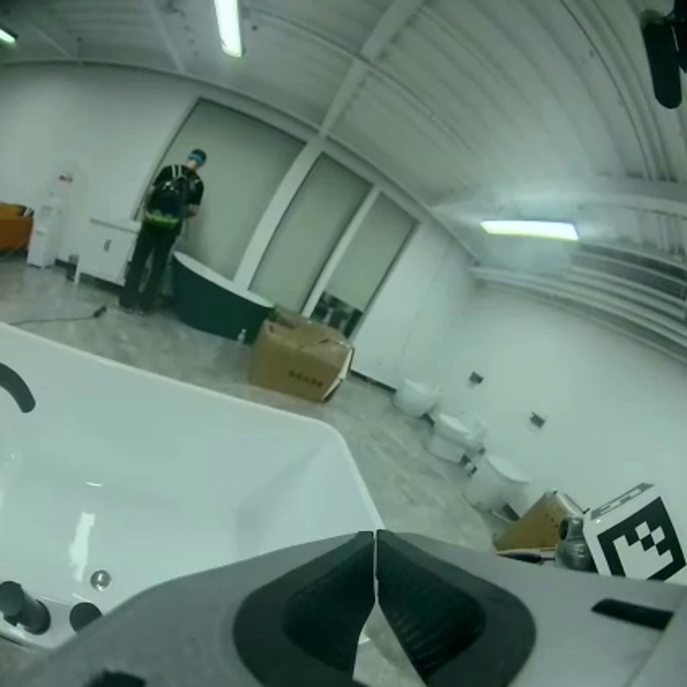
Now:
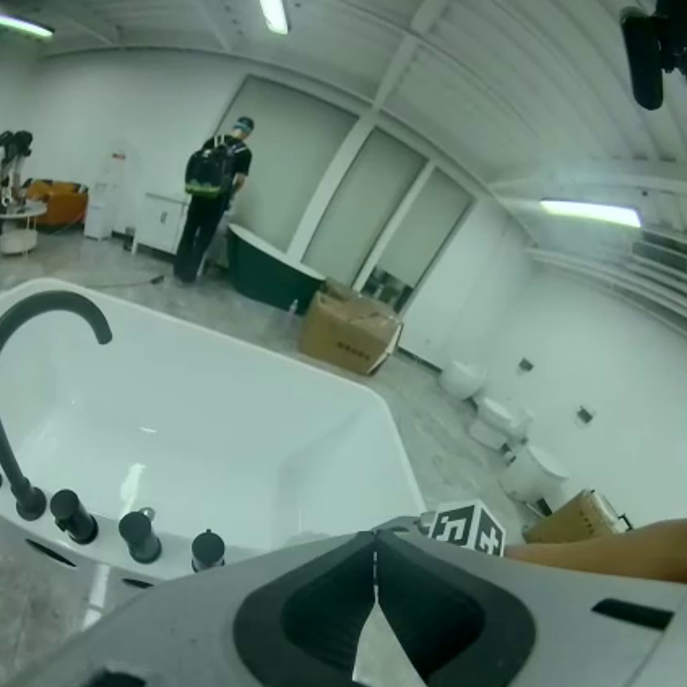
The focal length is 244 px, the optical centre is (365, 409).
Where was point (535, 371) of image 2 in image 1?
[485, 383]
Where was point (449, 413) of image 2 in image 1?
[406, 432]
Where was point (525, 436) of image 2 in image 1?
[482, 446]
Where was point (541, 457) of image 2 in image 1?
[500, 465]
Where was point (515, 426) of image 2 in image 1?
[472, 438]
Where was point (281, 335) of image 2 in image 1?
[231, 366]
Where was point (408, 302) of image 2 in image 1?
[358, 326]
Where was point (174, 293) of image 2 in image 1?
[117, 327]
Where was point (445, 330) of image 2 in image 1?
[396, 350]
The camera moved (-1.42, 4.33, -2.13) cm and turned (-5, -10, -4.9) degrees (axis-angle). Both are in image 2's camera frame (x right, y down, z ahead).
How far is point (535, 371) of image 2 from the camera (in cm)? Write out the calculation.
Match in image 1: (485, 383)
Lens distortion: too large to triangulate
Depth by eye ~ 290.8 cm
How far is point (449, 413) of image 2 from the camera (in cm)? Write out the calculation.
Match in image 1: (406, 432)
Lens distortion: small
Corrected for the turn = (406, 432) rotated by (5, 10, 4.9) degrees = (450, 417)
Disparity in y = 417 - 413 = 4 px, too small to triangulate
Depth by eye ~ 290.1 cm
